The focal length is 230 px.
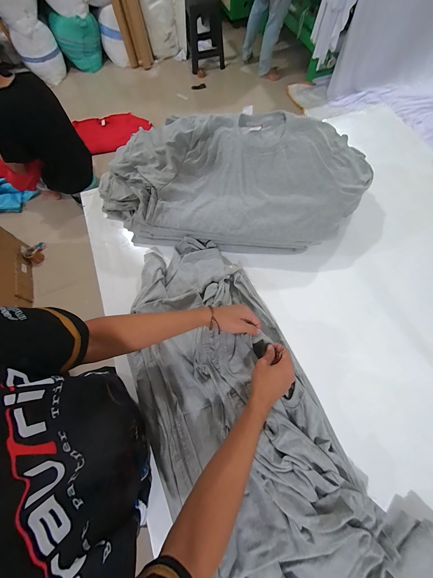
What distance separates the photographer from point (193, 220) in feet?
2.012

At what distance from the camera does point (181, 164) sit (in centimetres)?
61.2

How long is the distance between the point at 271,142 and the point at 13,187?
2.027 meters

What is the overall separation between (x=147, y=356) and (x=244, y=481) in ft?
1.019

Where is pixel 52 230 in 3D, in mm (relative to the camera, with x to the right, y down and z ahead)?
(-1291, -460, 1798)

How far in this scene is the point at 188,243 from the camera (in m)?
0.672

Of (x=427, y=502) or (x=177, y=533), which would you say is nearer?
(x=177, y=533)

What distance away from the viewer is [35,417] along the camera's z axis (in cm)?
24.5

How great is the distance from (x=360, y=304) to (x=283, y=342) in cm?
24.8

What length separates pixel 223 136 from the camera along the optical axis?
605 millimetres

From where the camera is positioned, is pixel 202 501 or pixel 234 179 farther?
pixel 234 179

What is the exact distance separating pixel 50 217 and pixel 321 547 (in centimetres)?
230.3

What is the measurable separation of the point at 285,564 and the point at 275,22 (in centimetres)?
307.2

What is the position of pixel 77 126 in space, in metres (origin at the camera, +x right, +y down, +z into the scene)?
(-1.240, -1.447, 2.036)

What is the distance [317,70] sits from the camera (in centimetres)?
188.1

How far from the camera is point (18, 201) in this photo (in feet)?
5.892

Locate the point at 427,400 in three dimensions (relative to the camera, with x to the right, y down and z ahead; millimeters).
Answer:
(493, 262, 534)

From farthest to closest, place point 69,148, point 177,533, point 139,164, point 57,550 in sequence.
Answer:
point 69,148 → point 139,164 → point 177,533 → point 57,550

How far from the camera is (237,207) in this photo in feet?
2.024

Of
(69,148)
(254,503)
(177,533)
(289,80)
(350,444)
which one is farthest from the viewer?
(289,80)

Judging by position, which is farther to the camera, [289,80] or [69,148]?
[289,80]

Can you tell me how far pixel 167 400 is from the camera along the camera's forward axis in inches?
20.10

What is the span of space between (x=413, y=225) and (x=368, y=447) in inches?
25.84
